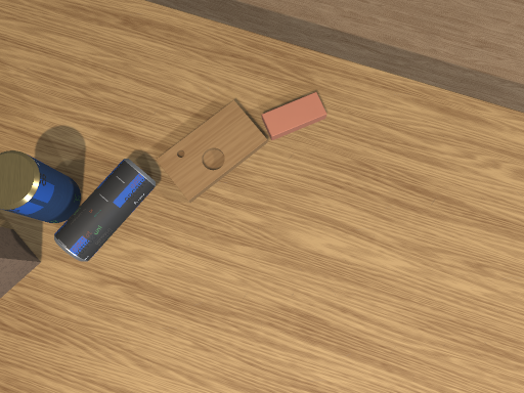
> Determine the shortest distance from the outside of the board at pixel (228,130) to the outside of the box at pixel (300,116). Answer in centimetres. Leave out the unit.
0.6
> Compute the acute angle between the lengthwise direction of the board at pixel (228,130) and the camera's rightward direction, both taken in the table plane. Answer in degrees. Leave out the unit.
39
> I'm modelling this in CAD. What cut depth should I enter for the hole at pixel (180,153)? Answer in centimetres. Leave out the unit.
0.7
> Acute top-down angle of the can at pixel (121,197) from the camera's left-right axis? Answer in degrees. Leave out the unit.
50
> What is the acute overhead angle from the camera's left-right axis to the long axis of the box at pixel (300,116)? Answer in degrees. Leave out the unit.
23
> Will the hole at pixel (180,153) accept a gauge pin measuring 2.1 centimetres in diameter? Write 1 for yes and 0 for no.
0
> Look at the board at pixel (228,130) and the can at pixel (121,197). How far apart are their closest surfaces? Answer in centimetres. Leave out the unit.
1.8
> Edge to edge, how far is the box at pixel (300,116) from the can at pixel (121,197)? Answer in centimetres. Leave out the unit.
16.2
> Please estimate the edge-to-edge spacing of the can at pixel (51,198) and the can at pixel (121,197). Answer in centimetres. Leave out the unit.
1.0
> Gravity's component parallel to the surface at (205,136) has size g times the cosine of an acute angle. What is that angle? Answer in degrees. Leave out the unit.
90
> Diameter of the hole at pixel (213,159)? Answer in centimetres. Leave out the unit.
3.0
